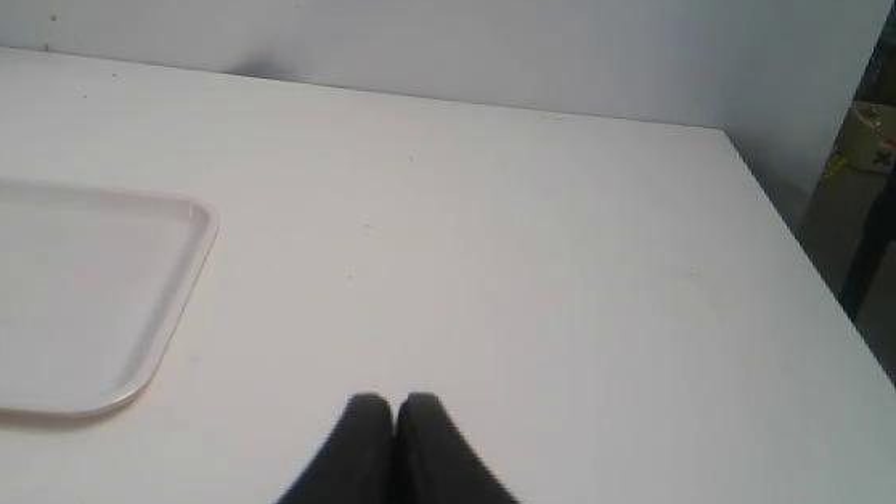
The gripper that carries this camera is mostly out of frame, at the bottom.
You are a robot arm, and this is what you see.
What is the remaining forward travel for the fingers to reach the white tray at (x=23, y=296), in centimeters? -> Approx. 29.0 cm.
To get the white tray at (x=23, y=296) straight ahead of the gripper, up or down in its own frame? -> Down.
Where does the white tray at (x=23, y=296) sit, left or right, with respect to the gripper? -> Left.
